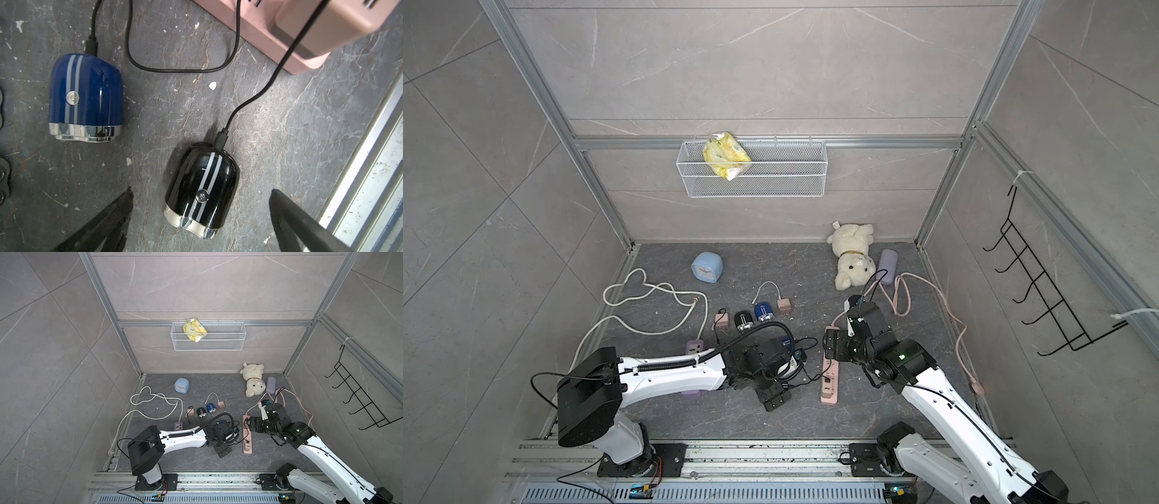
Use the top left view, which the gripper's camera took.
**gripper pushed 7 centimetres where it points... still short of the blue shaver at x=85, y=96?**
Nope

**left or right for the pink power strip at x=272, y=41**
Right

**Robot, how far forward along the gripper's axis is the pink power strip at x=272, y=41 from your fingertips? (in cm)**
6.1 centimetres

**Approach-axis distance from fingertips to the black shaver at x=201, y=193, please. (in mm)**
12 millimetres

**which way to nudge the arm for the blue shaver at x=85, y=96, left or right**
Left

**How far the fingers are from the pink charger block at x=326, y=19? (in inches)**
4.7 inches

